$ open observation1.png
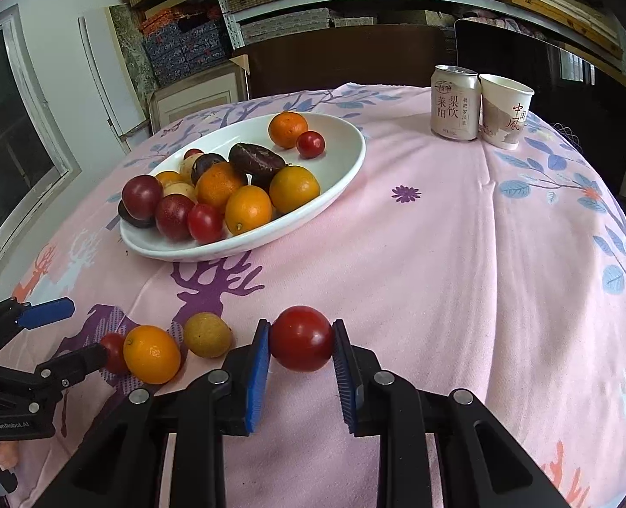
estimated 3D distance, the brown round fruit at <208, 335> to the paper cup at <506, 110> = 354 millimeters
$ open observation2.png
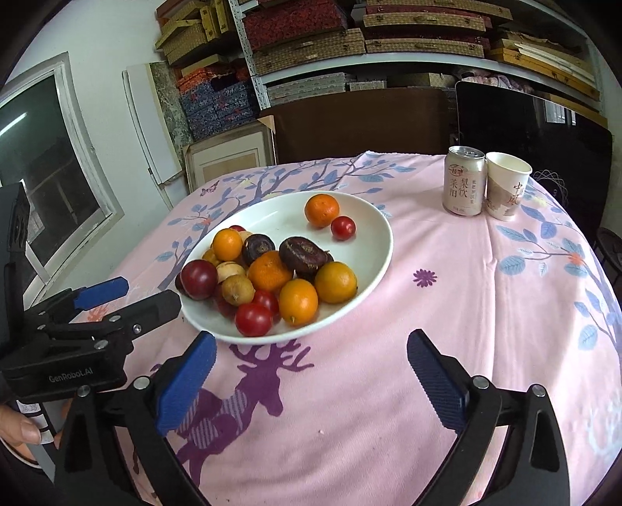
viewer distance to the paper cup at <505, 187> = 225 millimeters
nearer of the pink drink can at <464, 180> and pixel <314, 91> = the pink drink can at <464, 180>
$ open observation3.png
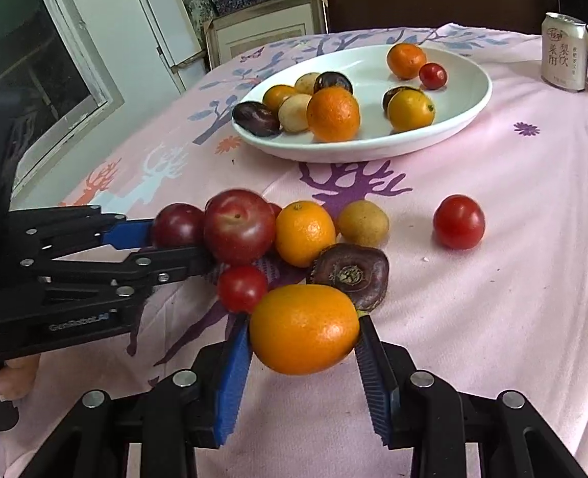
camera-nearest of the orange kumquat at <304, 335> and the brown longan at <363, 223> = the orange kumquat
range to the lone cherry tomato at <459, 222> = 149 millimeters
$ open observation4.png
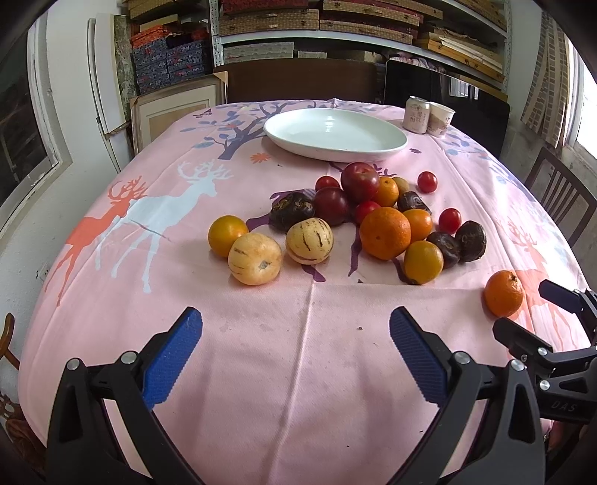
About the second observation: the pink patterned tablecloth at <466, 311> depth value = 186 millimeters
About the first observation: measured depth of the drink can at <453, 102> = 238 millimeters
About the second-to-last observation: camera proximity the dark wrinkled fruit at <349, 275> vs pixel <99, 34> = the dark wrinkled fruit at <349, 275>
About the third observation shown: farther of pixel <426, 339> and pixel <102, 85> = pixel <102, 85>
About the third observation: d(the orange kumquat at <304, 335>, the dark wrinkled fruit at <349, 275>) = 59 millimeters
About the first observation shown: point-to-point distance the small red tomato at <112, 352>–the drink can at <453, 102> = 392 millimeters
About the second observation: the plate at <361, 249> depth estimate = 269 millimeters
